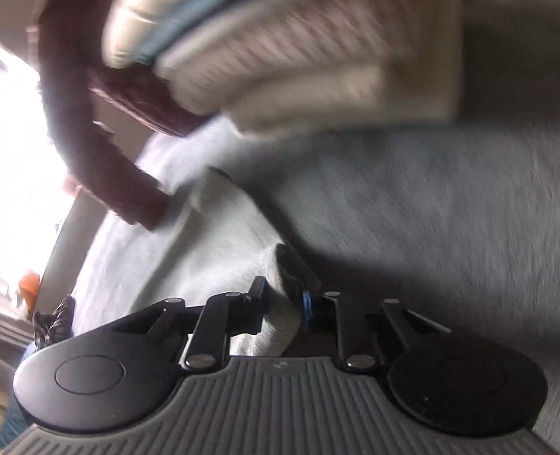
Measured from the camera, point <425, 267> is 13.7 centimetres away.
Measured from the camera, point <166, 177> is 56.5 centimetres away.
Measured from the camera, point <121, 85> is 46.2 centimetres away.
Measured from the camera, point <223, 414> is 4.1 centimetres away.
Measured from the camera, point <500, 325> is 9.4 centimetres away.
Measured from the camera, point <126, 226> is 62.6 centimetres away.
